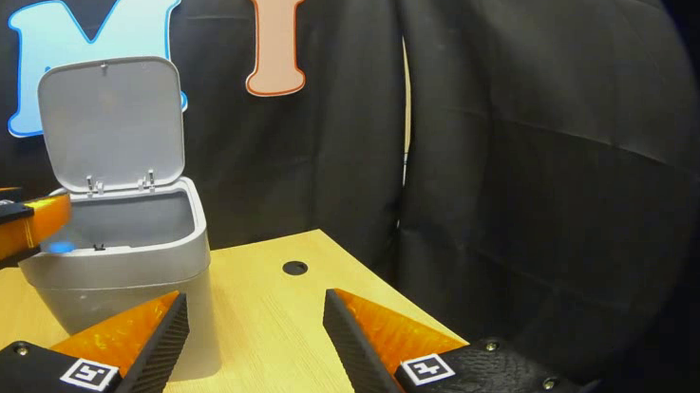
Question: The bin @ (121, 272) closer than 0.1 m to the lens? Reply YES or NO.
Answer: NO

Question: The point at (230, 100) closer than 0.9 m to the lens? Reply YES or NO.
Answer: YES

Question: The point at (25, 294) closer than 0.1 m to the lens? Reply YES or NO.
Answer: NO

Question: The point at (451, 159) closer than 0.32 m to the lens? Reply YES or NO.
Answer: NO

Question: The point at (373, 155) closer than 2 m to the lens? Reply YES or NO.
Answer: YES

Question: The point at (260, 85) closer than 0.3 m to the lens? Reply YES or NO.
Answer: NO

